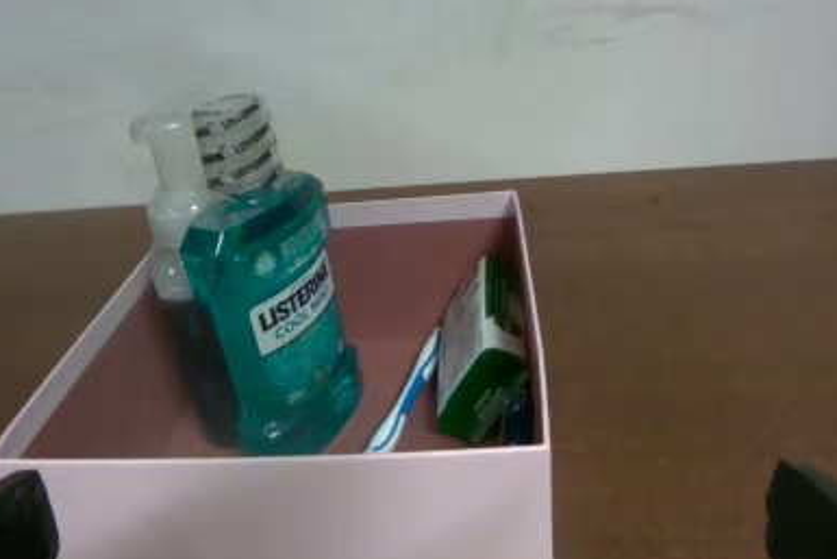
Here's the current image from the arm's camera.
axial distance tip to the teal mouthwash bottle at (272, 305): 19.3 cm
the green box at (477, 351) left/right of gripper: right
remaining stroke from fingertips to the blue toothbrush at (403, 394): 23.6 cm
left/right shift for the teal mouthwash bottle at (272, 305): left: 5.2 cm
gripper advance to level with the green box at (477, 351): 20.4 cm
